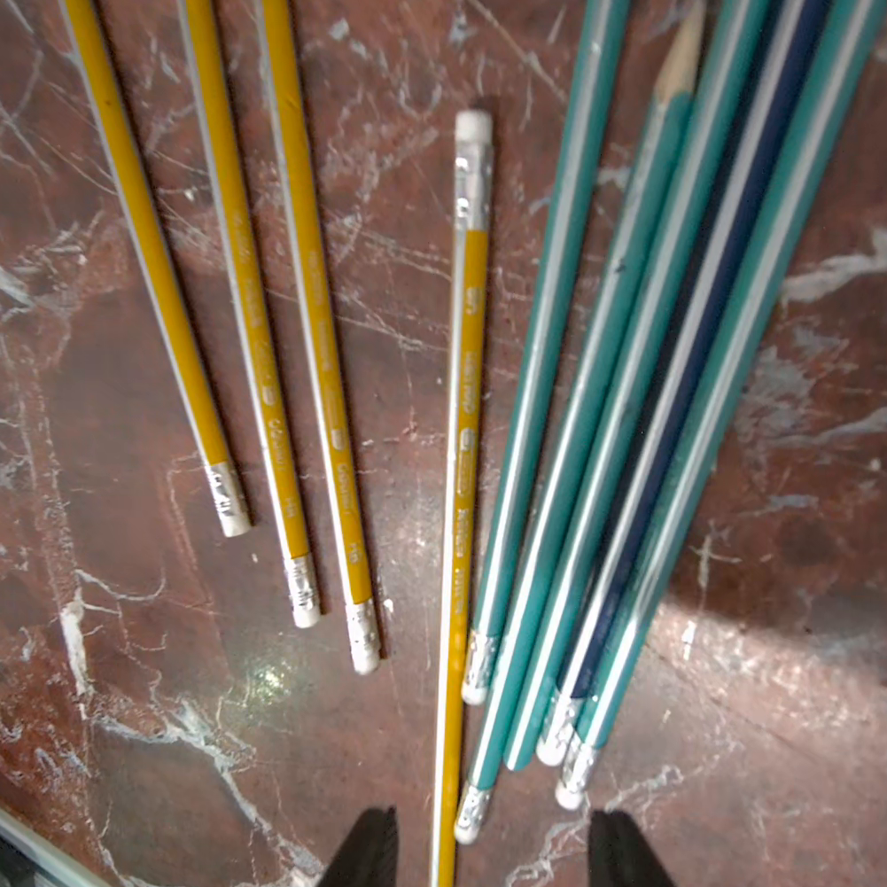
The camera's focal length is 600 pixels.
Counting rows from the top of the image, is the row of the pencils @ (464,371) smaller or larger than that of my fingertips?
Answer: Smaller
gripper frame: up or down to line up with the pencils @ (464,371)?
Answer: Up
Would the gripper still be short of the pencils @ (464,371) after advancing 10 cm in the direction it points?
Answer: No
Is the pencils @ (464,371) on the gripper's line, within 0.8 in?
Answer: No
